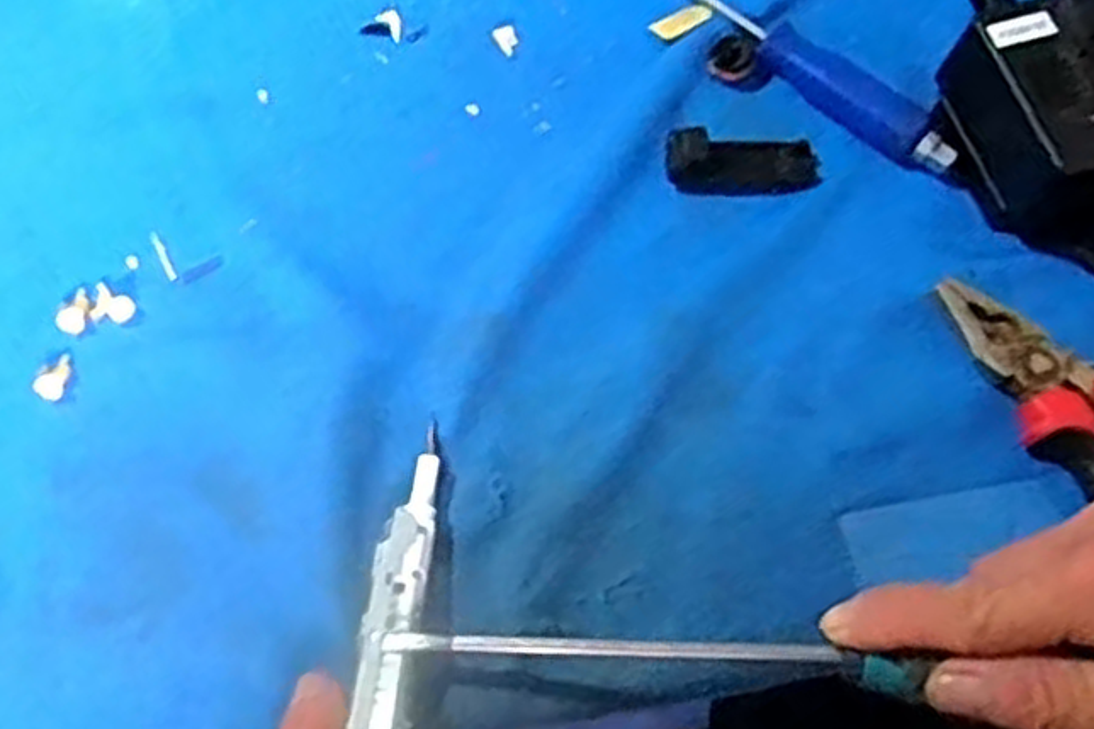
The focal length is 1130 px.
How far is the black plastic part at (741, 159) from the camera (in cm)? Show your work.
Edges: (663, 161), (818, 166)
Actual size ≈ 6.1 cm
Apparent size = √((818 − 663)² + (166 − 161)²) = 155 px
Depth = focal length × actual size ÷ apparent size = 1130 × 6.1 ÷ 155 = 44.5 cm
